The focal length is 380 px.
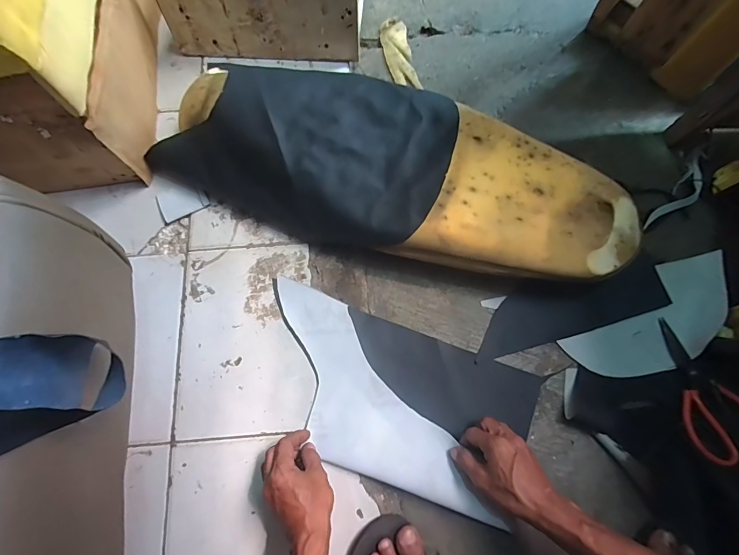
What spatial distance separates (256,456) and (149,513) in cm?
15.9

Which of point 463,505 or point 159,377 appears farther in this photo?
point 159,377

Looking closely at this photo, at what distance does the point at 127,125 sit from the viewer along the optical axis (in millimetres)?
606

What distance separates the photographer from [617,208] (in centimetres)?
53.2

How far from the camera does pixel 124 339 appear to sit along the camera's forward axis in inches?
19.24

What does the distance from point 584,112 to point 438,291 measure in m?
0.45

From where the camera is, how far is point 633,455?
1.728 feet

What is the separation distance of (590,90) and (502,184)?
365 millimetres

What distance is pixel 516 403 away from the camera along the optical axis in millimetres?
562

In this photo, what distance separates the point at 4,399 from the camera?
0.31 meters

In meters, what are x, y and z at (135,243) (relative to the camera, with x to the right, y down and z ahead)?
(-0.396, -0.057, 0.640)

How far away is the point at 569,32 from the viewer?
29.52 inches

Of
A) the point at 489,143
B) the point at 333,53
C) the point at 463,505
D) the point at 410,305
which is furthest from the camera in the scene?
the point at 333,53

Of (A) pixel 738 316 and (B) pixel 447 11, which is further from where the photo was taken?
(B) pixel 447 11

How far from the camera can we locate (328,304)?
0.60m

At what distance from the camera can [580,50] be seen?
72.6 centimetres

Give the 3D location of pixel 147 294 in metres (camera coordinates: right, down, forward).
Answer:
(-0.360, 0.028, 0.612)

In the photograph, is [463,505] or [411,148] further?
[411,148]

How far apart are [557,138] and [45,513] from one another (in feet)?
2.83

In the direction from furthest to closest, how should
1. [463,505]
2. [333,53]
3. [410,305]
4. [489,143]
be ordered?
[333,53] > [410,305] > [489,143] > [463,505]

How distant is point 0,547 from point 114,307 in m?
0.25

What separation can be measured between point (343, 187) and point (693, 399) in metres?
0.58

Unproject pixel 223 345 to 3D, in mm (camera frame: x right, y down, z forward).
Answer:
(-227, 105, 586)
